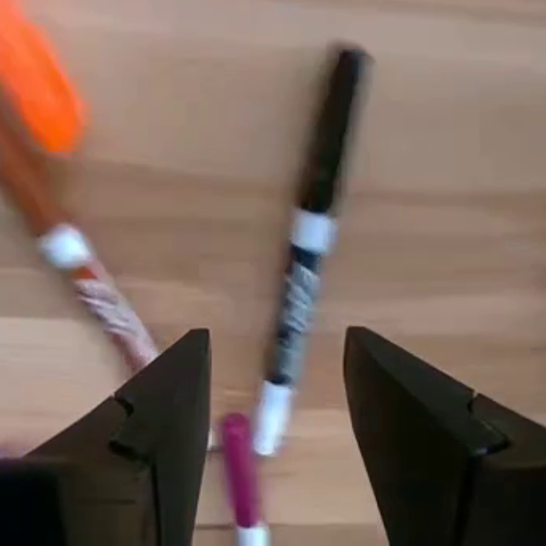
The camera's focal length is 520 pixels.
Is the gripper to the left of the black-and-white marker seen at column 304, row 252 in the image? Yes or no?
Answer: Yes.
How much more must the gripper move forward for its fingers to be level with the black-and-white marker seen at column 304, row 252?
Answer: 6 cm.
